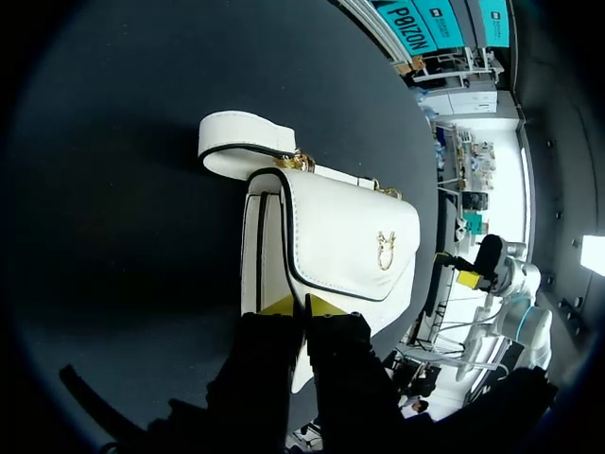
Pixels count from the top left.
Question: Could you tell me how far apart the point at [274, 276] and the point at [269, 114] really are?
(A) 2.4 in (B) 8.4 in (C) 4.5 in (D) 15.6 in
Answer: (C) 4.5 in

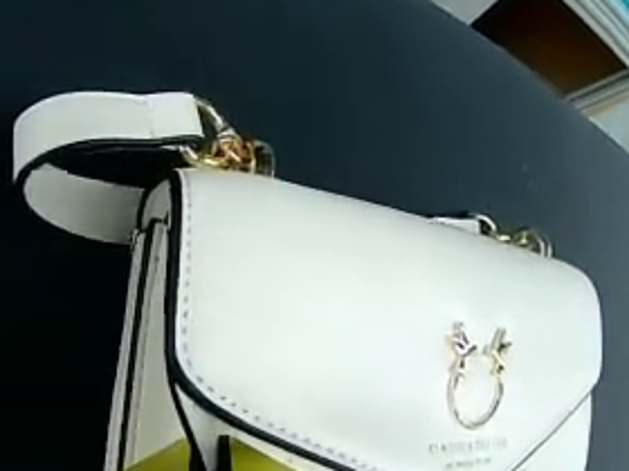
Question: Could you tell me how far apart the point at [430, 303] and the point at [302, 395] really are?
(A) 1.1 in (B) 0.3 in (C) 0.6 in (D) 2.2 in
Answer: (D) 2.2 in

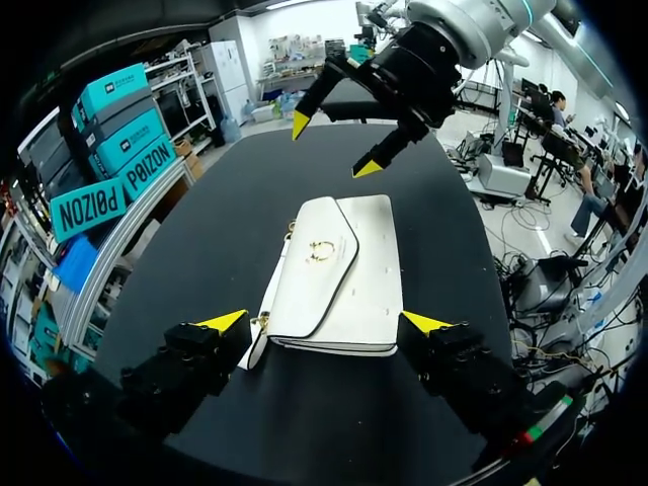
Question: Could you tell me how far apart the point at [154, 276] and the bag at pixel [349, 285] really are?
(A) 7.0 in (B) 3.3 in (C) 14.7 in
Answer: (C) 14.7 in

